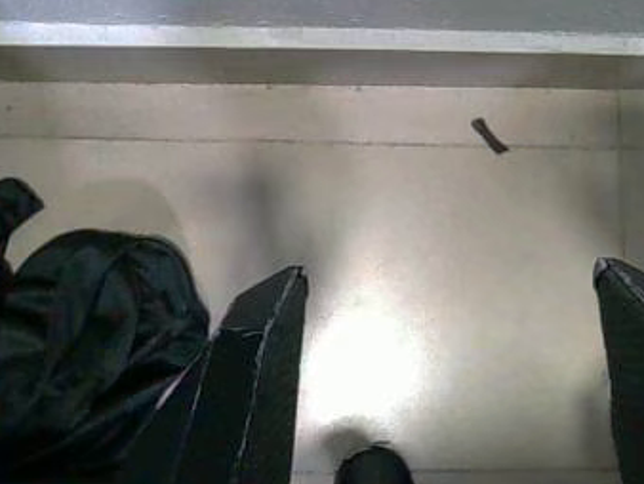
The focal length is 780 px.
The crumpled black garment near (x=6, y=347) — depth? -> ~0.619 m
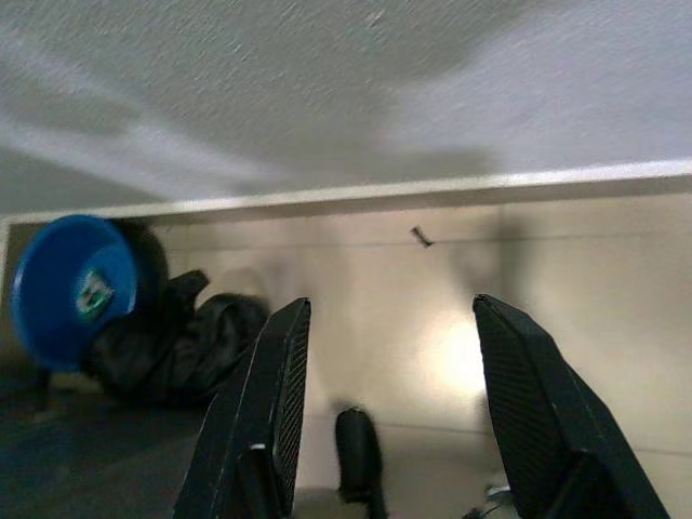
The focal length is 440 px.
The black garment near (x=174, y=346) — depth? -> ~0.746 m
